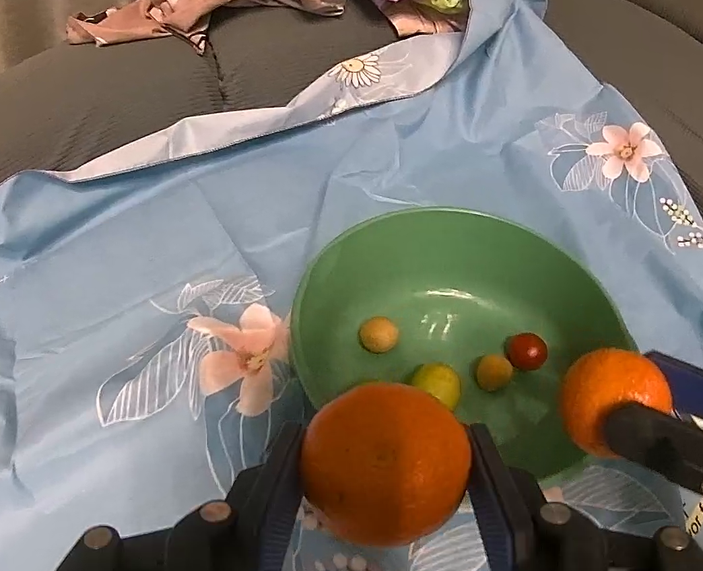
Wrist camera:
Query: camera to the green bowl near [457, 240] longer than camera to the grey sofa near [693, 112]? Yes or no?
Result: No
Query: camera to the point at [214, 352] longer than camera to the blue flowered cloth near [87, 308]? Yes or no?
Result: No
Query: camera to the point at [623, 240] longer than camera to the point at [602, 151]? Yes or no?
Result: No
